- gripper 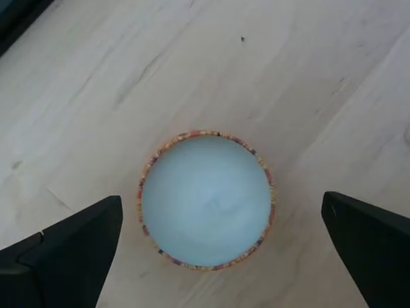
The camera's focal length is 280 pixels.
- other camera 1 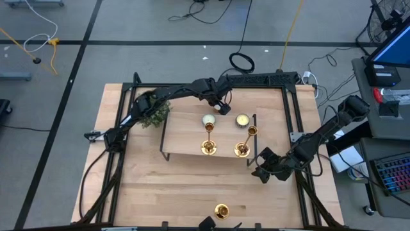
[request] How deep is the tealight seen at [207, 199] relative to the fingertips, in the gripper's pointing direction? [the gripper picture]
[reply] 0.012 metres.
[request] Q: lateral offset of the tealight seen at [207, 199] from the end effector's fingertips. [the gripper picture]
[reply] Left by 0.004 metres.
